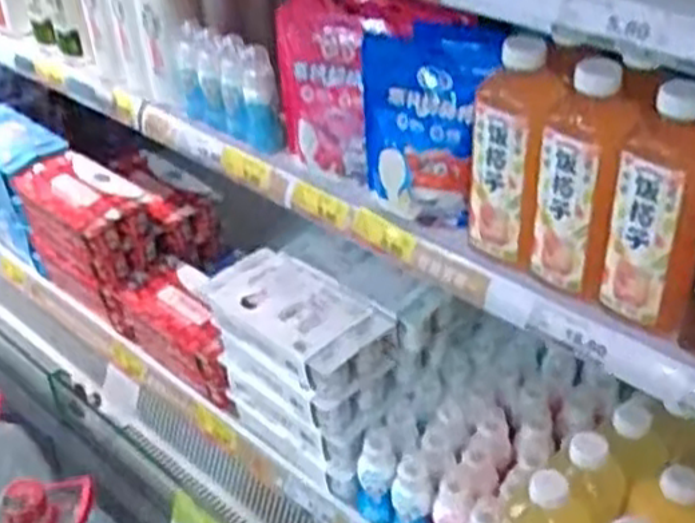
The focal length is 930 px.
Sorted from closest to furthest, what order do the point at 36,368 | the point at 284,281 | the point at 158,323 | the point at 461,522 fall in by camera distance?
the point at 461,522 → the point at 284,281 → the point at 158,323 → the point at 36,368

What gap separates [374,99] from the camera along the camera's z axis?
112.4cm

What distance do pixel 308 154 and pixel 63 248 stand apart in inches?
23.26

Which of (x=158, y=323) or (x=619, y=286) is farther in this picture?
(x=158, y=323)

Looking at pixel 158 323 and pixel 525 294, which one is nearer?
pixel 525 294

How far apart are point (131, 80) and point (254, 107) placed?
290 mm

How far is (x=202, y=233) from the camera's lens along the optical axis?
163.4 centimetres

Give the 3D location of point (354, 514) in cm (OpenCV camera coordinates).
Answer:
(1.0, 33.7, 124.9)

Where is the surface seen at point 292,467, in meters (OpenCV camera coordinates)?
(-0.082, 0.303, 1.375)

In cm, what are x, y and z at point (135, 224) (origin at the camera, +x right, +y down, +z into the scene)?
(-34.5, -6.1, 150.8)

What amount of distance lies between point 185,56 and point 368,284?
43.6 cm

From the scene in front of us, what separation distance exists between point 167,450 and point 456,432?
0.525 metres

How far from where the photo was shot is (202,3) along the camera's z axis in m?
1.223

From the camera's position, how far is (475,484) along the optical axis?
1.168 m

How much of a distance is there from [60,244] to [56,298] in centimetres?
14.5

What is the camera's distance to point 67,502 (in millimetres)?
1347

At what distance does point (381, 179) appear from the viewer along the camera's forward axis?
1120mm

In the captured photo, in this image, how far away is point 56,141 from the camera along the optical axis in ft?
5.843

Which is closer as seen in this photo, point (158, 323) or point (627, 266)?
point (627, 266)

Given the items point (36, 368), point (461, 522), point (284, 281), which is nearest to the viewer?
point (461, 522)

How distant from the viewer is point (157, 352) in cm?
151.8

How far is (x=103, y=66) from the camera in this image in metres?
1.493

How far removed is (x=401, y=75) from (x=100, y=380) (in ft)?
2.990
